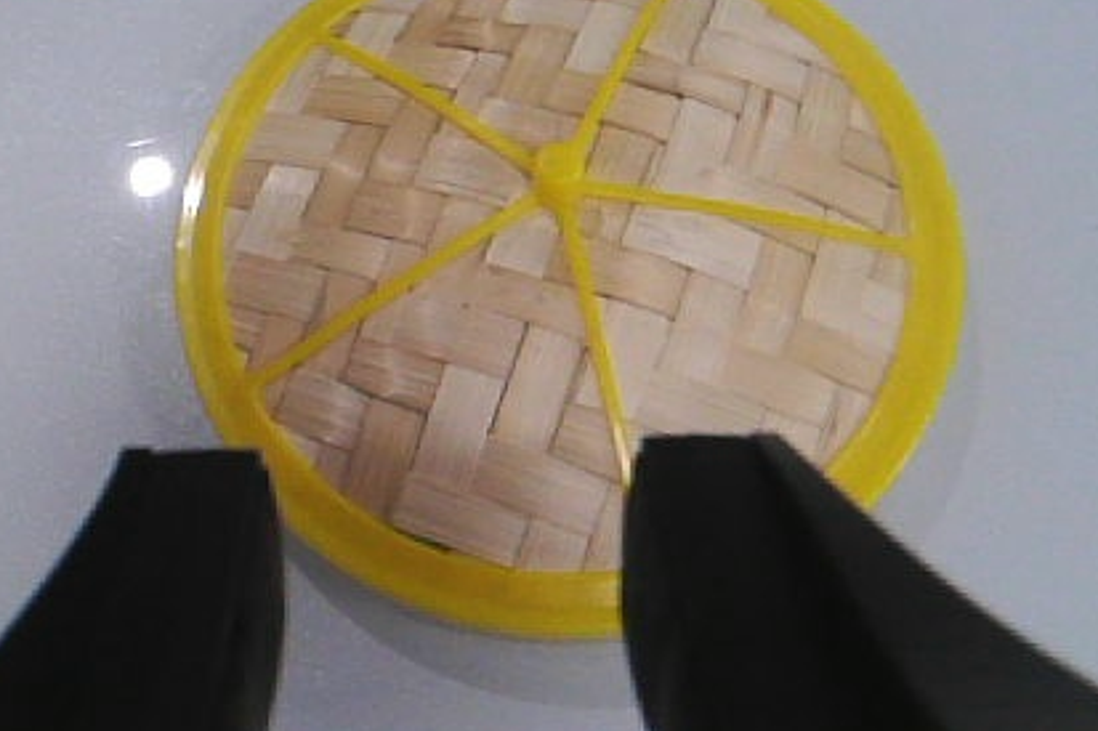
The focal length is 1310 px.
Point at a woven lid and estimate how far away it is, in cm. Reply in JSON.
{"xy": [562, 190], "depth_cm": 35.4}
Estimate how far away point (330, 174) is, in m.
0.375
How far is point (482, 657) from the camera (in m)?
0.337
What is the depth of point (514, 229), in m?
0.353
